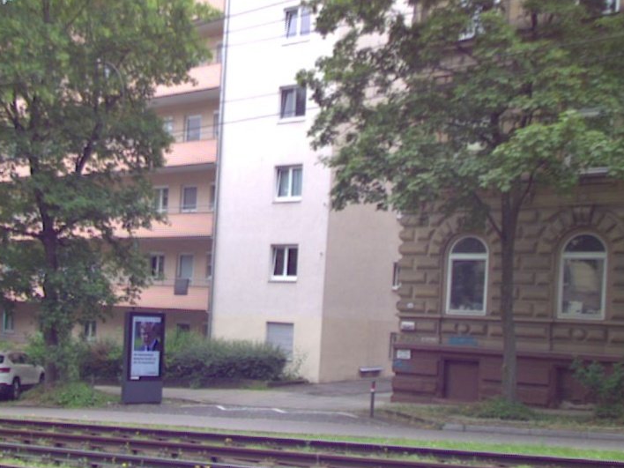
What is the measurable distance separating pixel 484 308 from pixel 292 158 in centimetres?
966

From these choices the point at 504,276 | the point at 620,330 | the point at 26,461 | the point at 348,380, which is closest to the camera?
the point at 26,461

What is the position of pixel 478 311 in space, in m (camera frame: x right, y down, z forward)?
(4.58, 2.14, 25.22)

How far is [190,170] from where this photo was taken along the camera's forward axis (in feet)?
116

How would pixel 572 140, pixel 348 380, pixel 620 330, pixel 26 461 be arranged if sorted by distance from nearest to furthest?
pixel 26 461, pixel 572 140, pixel 620 330, pixel 348 380

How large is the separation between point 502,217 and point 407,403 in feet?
23.3

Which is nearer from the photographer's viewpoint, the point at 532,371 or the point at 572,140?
the point at 572,140

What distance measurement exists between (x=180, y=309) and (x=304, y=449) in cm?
2193

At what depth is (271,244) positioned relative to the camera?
104 feet

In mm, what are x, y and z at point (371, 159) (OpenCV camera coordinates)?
(1141, -1403, 18008)

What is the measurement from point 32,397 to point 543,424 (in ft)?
47.2

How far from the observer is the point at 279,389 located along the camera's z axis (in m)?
28.7

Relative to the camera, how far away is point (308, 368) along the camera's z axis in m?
30.3

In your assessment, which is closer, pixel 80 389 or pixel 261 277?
pixel 80 389

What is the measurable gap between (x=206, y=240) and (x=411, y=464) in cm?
2422

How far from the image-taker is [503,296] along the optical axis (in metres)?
23.7

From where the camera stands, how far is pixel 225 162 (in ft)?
109

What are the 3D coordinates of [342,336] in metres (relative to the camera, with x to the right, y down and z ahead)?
(1.03, 3.52, 31.27)

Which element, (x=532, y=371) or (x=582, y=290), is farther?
(x=582, y=290)

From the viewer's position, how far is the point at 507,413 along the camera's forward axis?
18.9 metres

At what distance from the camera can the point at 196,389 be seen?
2939 centimetres

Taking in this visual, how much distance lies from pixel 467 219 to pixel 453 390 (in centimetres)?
634

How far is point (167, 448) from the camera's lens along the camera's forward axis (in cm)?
1178
